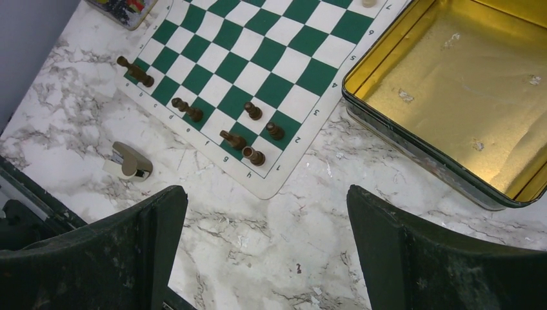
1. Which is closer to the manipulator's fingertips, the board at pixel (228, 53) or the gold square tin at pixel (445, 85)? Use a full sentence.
Weighing the board at pixel (228, 53) against the gold square tin at pixel (445, 85), the one closer to the hand is the gold square tin.
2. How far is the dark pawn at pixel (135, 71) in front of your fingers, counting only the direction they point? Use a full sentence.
In the gripper's forward direction, the gap from the tips to the dark pawn at pixel (135, 71) measures 0.254 meters.
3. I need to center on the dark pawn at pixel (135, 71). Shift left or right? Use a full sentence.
From the hand's current position, the dark pawn at pixel (135, 71) is to the left.
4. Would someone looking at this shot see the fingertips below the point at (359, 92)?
Yes.
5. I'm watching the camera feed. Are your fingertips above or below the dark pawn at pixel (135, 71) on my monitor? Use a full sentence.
The fingertips appear below the dark pawn at pixel (135, 71) in the picture.
